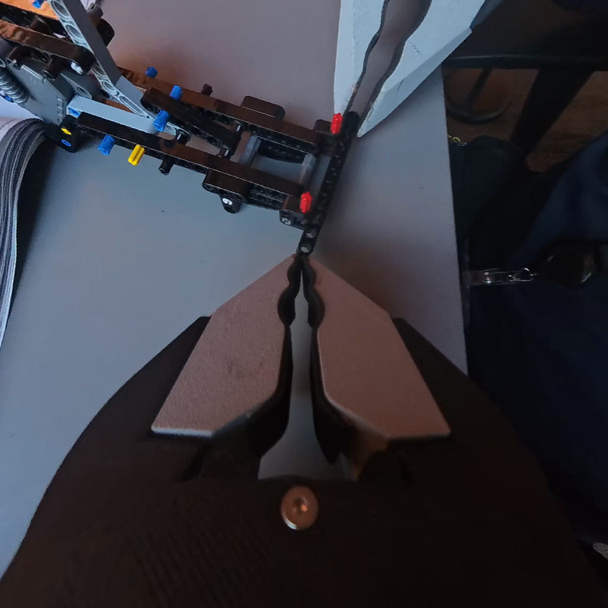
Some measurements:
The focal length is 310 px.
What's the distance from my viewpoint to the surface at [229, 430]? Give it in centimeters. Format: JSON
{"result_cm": 6.6}
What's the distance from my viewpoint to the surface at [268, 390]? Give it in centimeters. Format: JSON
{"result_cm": 7.4}
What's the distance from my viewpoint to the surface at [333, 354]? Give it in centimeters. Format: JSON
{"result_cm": 8.4}
